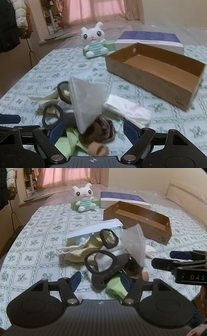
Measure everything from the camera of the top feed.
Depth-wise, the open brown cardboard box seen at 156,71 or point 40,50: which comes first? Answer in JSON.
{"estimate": "open brown cardboard box seen at 156,71"}
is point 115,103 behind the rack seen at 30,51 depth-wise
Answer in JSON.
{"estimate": false}
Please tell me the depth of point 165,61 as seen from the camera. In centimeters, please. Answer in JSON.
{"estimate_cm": 48.2}
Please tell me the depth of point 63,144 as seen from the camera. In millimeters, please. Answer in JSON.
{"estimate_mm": 215}
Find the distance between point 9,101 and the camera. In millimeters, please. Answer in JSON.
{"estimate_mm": 416}
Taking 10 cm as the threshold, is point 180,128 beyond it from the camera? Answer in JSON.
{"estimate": true}
